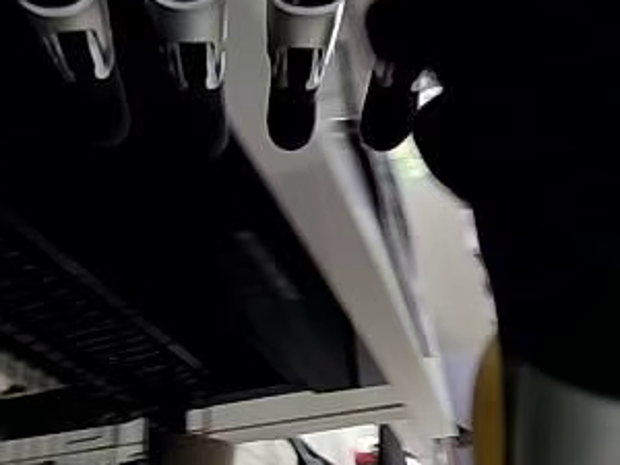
Question: The spot at (58, 5) — depth? In centimetres, please. Don't use digits.
Answer: Thirteen centimetres

Question: Who is nearer to the camera, the spot at (323, 356) or the spot at (364, 290)?
Answer: The spot at (364, 290)

Question: Tell me how far into the scene the spot at (616, 461) sits, measured from the camera. In centimetres, please. Don't use digits.
Answer: Seven centimetres

Question: Find the distance between the spot at (306, 242) and the camera. In centimetres, please. Don't use digits.
Answer: Forty-one centimetres

